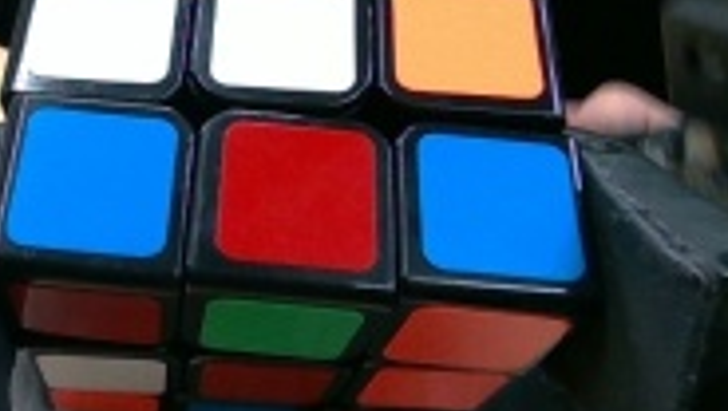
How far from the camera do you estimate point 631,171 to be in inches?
3.82

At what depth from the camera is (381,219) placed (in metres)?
0.087

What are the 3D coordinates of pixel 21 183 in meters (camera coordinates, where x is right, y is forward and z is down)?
(-0.035, 0.082, -0.002)

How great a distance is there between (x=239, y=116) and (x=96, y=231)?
0.063 feet

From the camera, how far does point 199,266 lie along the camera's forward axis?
8.2cm

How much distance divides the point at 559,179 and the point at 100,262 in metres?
0.048

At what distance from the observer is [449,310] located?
88 mm

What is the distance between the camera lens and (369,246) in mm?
86

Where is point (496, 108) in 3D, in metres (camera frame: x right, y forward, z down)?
(0.013, 0.096, -0.010)

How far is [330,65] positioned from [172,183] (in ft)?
0.074

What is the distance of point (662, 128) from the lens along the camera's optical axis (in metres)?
0.219

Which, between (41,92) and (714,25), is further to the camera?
(714,25)

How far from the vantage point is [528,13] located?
0.104m

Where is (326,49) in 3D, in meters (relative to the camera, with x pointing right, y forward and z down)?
(-0.004, 0.095, -0.017)

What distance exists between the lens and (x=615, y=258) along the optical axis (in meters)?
0.090

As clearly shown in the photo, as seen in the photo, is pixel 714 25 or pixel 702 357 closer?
pixel 702 357

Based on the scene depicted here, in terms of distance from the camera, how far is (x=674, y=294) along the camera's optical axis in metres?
0.080

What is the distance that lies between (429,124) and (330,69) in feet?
0.040

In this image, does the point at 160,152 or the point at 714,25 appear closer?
the point at 160,152

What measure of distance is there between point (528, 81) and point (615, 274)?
2.3cm

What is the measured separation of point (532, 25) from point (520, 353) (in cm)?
3.7
